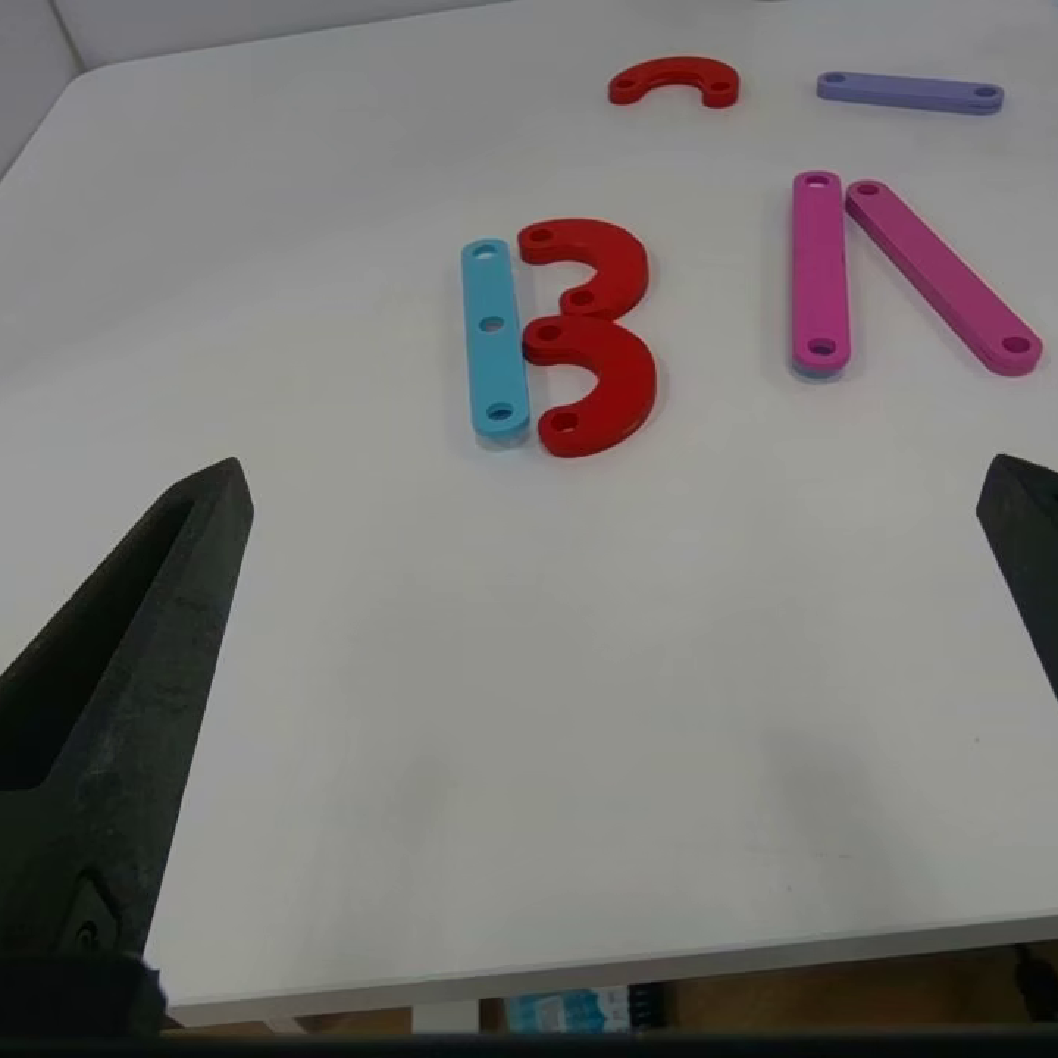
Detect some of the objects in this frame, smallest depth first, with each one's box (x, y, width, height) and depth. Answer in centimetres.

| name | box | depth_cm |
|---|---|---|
| red curved plastic piece | [523, 316, 134, 142] | 31.8 |
| pink plastic strip | [846, 181, 196, 195] | 31.9 |
| light blue plastic strip | [461, 240, 68, 199] | 32.2 |
| pink plastic strip | [791, 172, 61, 206] | 32.4 |
| red curved plastic piece | [517, 219, 132, 101] | 36.8 |
| purple plastic strip | [817, 71, 188, 44] | 45.6 |
| red curved plastic piece | [608, 56, 133, 53] | 47.4 |

